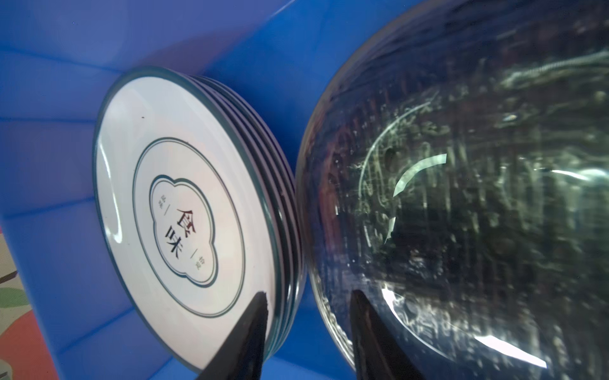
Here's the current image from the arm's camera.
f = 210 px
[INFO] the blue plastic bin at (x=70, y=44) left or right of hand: left
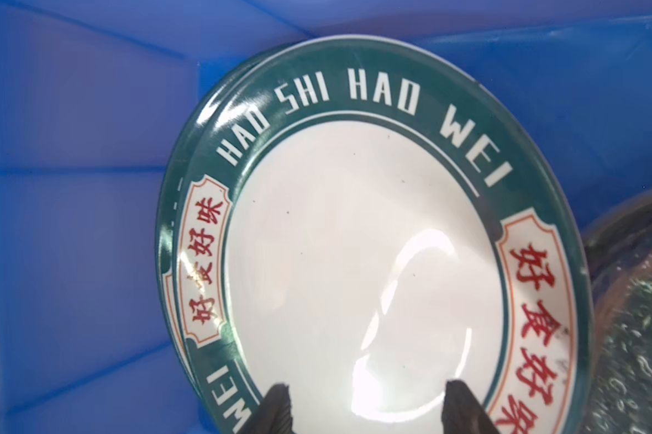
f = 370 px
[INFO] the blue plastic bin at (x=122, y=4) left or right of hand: left
